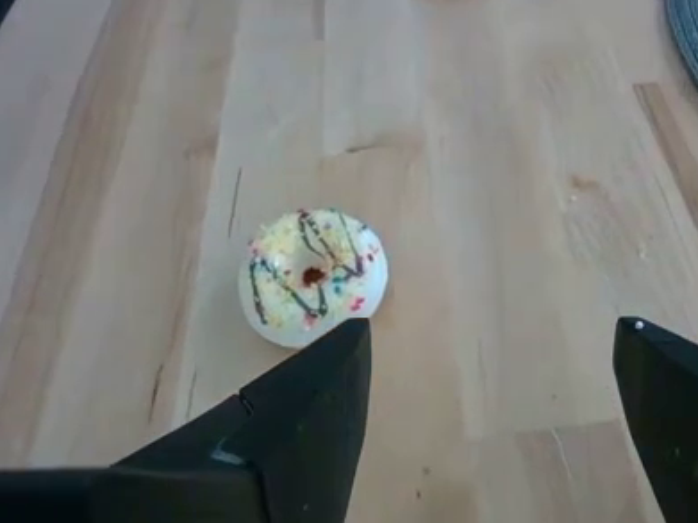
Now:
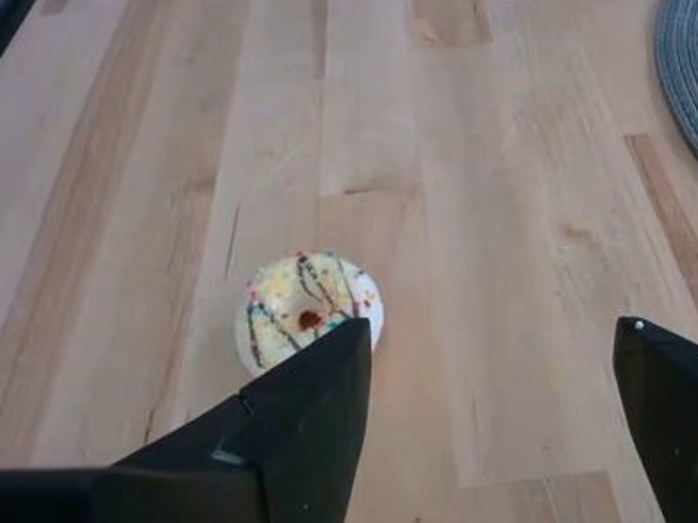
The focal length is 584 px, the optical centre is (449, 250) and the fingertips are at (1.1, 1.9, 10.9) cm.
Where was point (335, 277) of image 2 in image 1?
[338, 232]
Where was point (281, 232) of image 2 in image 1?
[283, 191]
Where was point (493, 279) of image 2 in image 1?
[499, 231]
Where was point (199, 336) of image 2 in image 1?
[203, 294]
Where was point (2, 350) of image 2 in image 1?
[11, 313]
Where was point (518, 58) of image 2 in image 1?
[522, 9]
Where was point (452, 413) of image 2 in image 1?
[459, 366]
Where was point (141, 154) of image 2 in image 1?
[142, 118]
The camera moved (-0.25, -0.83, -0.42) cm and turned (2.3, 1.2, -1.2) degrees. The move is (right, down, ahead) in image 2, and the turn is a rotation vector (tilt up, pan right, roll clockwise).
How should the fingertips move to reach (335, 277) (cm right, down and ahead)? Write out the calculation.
In image 1: (338, 232)
Lens distortion: small
Without the rotation = (338, 232) rotated by (-2.3, -1.2, 1.2) degrees = (325, 253)
Disparity in y = 253 - 277 = -24 px
Pixels from centre = 253 - 250 = 3 px
Depth = (focal length × move down - pixels from centre × move ahead) / disparity = (584 × (-0.83) - 3 × (-0.42)) / (-24) = (-484.72 - (-1.26)) / (-24) = -483.46 / (-24) = 20.1 cm
Right of the camera = (x - centre x) × depth / focal length = (335 - 449) × 20.1 / 584 = -3.9 cm
Down from the camera = (y - centre y) × depth / focal length = (277 - 250) × 20.1 / 584 = 0.9 cm
From the fingertips = (right, down, depth) - fingertips = (-3.9, 0.9, 20.1) - (1.1, 1.9, 10.9) = (-5.0, -1.0, 9.2) cm
Between the fingers? no
